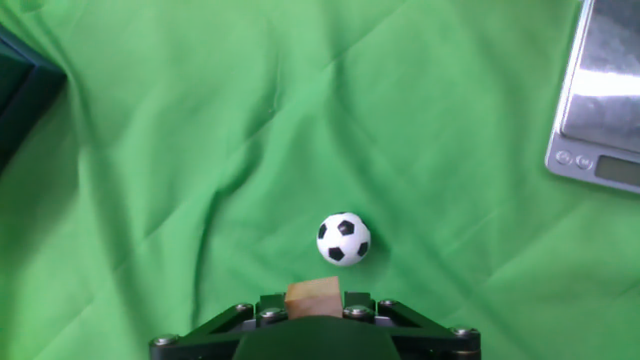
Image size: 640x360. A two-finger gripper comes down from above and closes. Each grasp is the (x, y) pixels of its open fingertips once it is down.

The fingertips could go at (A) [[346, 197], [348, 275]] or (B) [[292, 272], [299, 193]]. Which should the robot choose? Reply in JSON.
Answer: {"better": "A", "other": "misses"}

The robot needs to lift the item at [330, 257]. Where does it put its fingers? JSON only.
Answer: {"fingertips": [[304, 235], [384, 236]]}

